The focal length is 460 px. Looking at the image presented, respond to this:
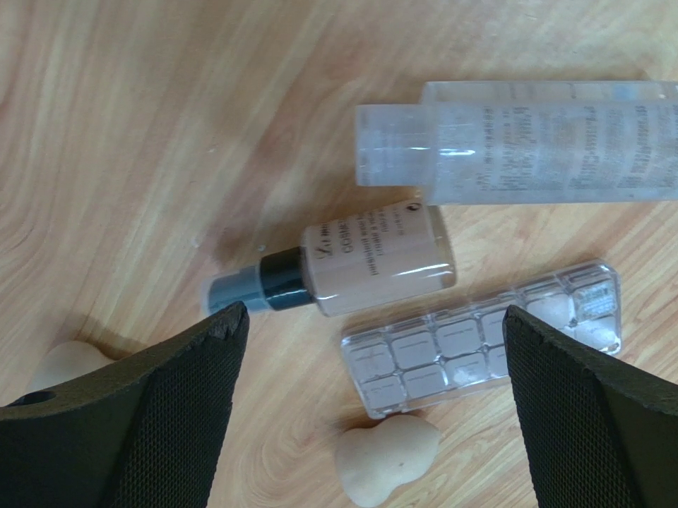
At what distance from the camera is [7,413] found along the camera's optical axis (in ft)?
0.22

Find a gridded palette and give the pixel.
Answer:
(481, 339)

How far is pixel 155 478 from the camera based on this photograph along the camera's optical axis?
92 millimetres

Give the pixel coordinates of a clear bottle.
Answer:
(555, 140)

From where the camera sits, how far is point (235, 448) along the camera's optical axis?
26.1 cm

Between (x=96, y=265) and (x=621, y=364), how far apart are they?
19.7 centimetres

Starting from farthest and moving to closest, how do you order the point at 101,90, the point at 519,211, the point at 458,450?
the point at 458,450, the point at 519,211, the point at 101,90

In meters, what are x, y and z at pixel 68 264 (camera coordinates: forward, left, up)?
(0.202, 0.113, -0.005)

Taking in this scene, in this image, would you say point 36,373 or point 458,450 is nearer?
point 36,373

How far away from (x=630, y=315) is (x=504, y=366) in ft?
0.23

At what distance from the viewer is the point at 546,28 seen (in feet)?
0.51

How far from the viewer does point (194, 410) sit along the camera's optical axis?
110 millimetres

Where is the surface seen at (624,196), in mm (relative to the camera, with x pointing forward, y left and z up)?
(146, -96, 19)

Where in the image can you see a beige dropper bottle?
[376, 264]

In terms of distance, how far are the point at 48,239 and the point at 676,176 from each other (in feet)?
0.77

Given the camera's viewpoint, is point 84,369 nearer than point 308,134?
No

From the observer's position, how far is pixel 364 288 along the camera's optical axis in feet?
0.54

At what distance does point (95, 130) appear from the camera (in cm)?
17.4

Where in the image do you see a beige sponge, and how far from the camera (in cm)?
[386, 458], 22.4 cm

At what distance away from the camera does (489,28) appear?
0.507 feet
